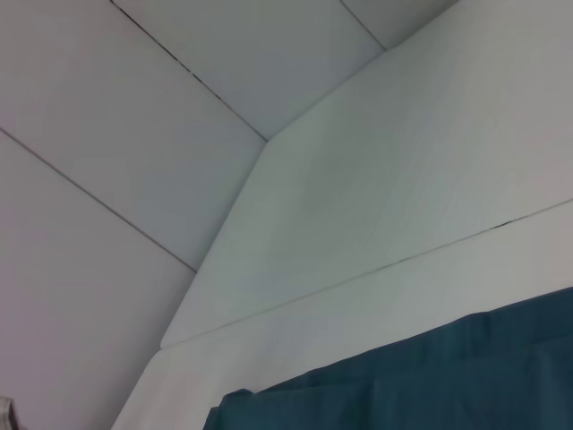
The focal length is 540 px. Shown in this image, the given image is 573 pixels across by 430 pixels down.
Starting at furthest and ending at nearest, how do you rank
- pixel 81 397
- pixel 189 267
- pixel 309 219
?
pixel 189 267
pixel 81 397
pixel 309 219

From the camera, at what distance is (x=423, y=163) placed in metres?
0.661

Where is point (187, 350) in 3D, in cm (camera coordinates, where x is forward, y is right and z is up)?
(87.6, -16.8, -21.5)

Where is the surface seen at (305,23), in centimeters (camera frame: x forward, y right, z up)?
(106.5, 2.7, 37.7)

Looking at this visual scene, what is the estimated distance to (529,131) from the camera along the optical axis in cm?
53.7

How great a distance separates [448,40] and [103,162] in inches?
27.08

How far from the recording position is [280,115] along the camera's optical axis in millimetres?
1265

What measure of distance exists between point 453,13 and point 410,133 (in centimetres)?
30.7

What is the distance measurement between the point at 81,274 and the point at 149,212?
0.187 meters

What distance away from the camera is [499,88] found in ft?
2.090

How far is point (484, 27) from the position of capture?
2.566ft

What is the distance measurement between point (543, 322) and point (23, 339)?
85.9 centimetres

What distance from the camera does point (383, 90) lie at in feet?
3.080

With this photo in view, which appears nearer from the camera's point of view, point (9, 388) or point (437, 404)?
point (437, 404)

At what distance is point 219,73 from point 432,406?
3.231 feet

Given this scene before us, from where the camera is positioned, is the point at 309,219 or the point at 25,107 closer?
the point at 309,219

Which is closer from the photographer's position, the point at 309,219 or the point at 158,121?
the point at 309,219

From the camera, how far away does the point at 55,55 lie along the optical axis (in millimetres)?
1090

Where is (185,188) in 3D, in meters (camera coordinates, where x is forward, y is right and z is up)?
(1.191, -0.233, 0.062)

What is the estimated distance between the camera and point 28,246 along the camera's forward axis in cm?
97.7

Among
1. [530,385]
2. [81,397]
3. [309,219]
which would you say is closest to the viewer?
[530,385]

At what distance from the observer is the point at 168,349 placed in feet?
3.112

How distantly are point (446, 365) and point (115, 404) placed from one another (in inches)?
30.00
